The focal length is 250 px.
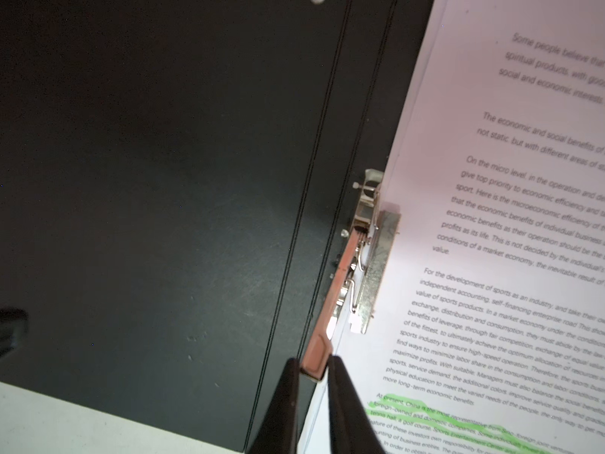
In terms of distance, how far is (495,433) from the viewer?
0.162 meters

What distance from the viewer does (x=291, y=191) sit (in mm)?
139

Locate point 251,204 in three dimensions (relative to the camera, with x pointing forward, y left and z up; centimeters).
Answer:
(14.4, 2.9, 1.2)

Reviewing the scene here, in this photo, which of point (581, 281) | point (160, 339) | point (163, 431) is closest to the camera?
point (581, 281)

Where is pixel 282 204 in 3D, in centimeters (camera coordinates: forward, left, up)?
(14.2, 1.1, 1.2)

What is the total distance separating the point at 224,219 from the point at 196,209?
0.65 inches

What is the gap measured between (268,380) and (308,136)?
0.147 m

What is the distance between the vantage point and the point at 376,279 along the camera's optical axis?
0.146 metres

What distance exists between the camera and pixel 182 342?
0.562ft

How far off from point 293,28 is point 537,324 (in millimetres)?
200

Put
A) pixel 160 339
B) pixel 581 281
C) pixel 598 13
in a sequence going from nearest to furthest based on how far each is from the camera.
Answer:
1. pixel 598 13
2. pixel 581 281
3. pixel 160 339

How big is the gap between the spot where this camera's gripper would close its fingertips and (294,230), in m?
0.070

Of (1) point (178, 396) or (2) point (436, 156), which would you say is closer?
(2) point (436, 156)

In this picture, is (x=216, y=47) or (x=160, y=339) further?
(x=160, y=339)

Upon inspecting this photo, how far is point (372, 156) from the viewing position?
13.1cm

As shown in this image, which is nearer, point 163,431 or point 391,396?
point 391,396

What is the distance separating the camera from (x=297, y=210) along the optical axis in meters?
0.142

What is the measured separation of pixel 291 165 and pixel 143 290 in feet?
0.394

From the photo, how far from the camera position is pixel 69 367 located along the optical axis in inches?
7.39

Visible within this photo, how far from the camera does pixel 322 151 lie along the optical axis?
13.3 cm

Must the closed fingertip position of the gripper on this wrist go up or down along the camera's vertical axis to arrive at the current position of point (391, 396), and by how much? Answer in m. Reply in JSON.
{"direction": "down", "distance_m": 0.053}

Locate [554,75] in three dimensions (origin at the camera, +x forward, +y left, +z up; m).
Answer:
(0.114, -0.117, 0.066)

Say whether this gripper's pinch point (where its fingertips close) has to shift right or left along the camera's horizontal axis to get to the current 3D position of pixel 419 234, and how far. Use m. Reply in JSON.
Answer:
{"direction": "right", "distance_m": 0.061}

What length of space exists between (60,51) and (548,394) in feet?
1.086

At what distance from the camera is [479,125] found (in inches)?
4.78

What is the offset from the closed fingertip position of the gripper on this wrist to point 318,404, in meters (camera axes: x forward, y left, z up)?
(0.076, -0.009, -0.061)
